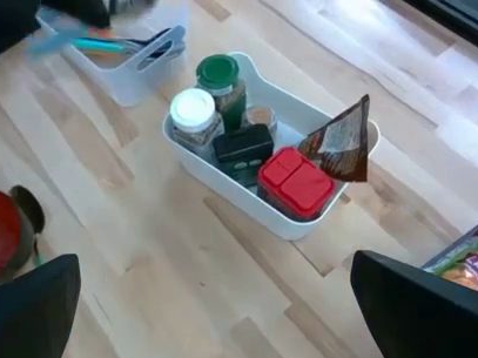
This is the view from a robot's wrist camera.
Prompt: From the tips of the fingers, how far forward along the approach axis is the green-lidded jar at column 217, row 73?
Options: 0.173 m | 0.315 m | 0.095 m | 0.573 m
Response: 0.315 m

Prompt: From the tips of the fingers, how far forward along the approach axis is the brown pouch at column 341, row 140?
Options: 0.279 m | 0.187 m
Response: 0.279 m

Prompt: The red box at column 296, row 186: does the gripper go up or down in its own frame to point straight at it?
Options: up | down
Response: down

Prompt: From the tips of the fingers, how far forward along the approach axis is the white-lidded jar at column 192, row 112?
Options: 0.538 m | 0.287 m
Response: 0.287 m

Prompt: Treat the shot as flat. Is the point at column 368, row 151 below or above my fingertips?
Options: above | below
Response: above

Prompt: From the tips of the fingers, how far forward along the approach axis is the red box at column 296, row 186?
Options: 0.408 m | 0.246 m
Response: 0.246 m

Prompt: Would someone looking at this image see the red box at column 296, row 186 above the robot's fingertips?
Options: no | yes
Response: yes

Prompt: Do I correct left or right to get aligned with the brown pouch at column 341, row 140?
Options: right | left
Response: right

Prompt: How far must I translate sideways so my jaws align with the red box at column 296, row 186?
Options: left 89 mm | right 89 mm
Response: right 89 mm

